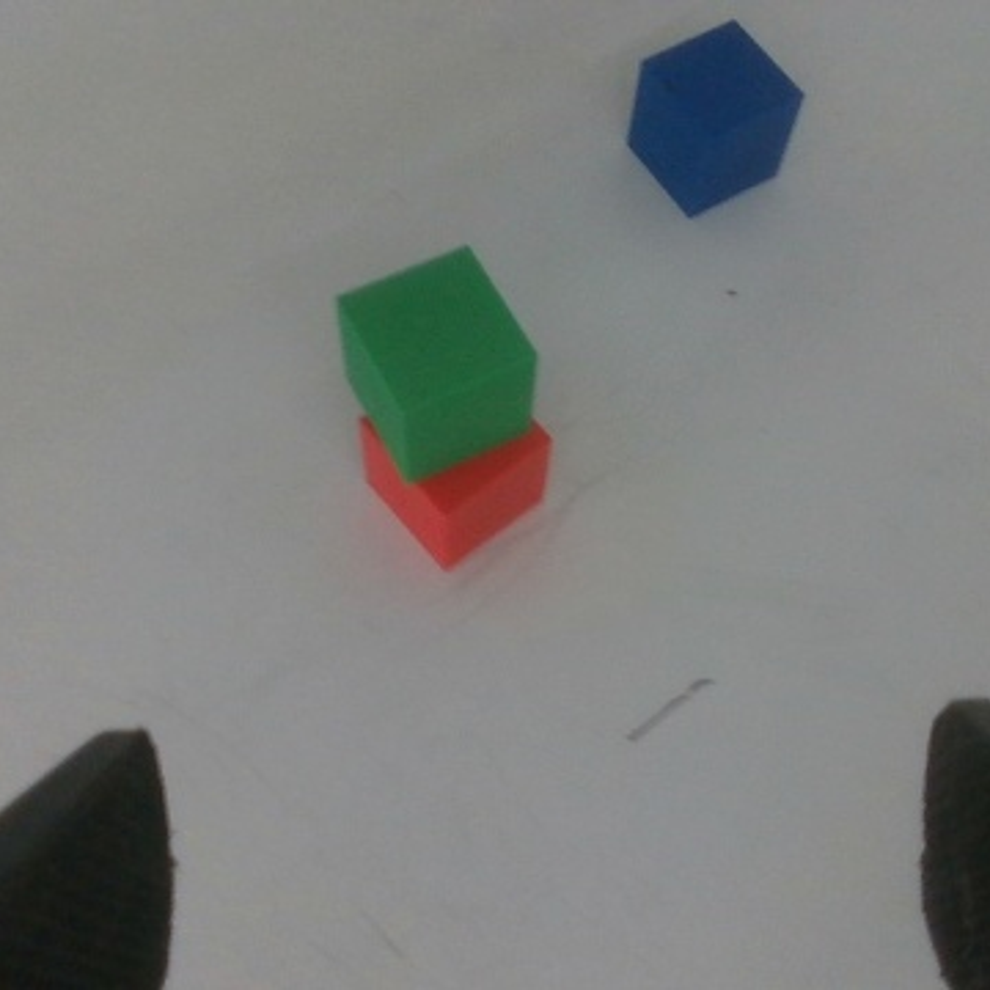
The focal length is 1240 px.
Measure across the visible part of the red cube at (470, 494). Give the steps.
Physical size: about 6.3 cm
Opposite edges: (376, 493), (539, 495)
Size in the image = sqrt((539 - 376)^2 + (495 - 493)^2) = 163 px
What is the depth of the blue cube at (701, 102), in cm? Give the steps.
Physical size: about 7.2 cm
Opposite edges: (662, 54), (765, 179)
Size in the image = sqrt((765 - 662)^2 + (179 - 54)^2) = 162 px
Depth = focal length * physical size / size in the image = 1240 * 7.2 / 162 = 55.1 cm
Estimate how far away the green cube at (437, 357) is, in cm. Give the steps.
Physical size: about 6.6 cm
Opposite edges: (400, 272), (478, 451)
Size in the image = sqrt((478 - 400)^2 + (451 - 272)^2) = 195 px
Depth = focal length * physical size / size in the image = 1240 * 6.6 / 195 = 42.0 cm
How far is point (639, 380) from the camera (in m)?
0.53
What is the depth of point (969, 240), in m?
0.56
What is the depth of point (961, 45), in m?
0.61
